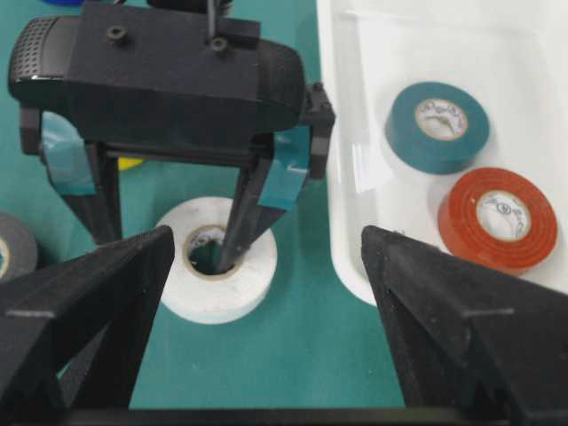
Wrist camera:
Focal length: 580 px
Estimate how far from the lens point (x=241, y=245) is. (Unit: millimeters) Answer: 299 mm
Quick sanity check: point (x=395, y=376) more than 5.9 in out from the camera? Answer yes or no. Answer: yes
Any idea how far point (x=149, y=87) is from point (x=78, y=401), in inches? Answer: 4.1 in
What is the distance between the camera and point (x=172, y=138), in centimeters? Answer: 20.4 cm
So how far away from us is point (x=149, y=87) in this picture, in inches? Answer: 7.2 in
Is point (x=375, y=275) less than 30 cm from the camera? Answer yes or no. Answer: yes
